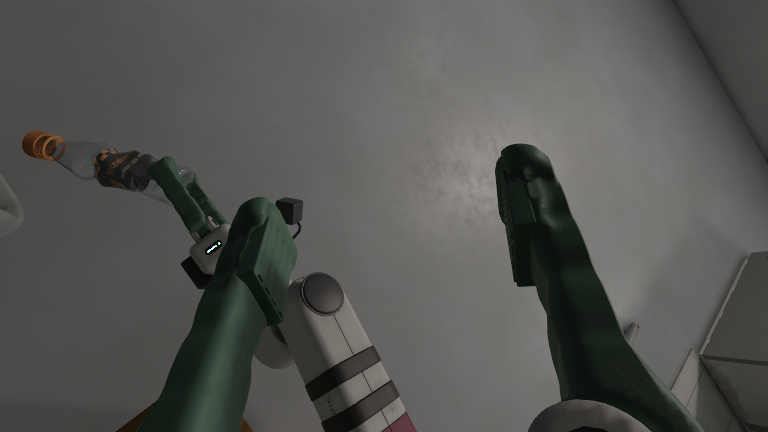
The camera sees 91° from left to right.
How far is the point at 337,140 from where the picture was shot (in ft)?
2.925

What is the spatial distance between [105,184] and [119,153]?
0.125 feet

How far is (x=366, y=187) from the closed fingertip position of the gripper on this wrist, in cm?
76.6

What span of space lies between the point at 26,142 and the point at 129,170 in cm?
12.3

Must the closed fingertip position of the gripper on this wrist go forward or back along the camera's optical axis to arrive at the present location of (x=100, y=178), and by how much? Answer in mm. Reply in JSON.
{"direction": "forward", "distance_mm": 278}

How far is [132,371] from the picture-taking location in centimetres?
64.2

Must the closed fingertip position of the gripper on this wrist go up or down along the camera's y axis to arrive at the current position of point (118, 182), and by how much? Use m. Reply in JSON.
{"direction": "up", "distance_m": 0.034}

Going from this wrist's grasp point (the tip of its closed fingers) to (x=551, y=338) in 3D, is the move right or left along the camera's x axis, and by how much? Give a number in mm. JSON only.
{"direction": "right", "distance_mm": 33}

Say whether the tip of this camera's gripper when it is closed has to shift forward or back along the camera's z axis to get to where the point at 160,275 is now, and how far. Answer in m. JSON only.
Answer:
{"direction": "forward", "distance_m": 0.552}

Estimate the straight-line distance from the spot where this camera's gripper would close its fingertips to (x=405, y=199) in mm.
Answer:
803

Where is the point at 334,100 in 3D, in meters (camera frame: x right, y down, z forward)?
(-0.119, -0.277, 0.910)

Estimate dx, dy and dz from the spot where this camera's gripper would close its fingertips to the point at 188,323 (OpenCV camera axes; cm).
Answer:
(-35.8, 19.8, 55.5)

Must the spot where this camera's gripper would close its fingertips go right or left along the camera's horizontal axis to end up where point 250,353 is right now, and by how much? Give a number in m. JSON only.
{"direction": "left", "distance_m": 0.037}

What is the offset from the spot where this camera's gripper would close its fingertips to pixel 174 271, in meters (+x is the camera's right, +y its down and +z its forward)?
(-0.387, 0.105, 0.562)

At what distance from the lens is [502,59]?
118.8cm

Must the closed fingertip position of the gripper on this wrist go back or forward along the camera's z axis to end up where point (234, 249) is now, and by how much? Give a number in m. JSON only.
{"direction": "back", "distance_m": 0.018}

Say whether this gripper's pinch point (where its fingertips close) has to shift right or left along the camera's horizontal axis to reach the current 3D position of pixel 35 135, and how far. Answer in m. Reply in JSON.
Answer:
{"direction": "left", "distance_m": 0.390}

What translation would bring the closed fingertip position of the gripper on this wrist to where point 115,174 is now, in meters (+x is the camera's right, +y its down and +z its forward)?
(-0.294, -0.043, 0.277)

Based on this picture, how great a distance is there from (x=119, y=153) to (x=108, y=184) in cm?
3.7

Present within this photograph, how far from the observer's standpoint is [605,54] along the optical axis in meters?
1.433
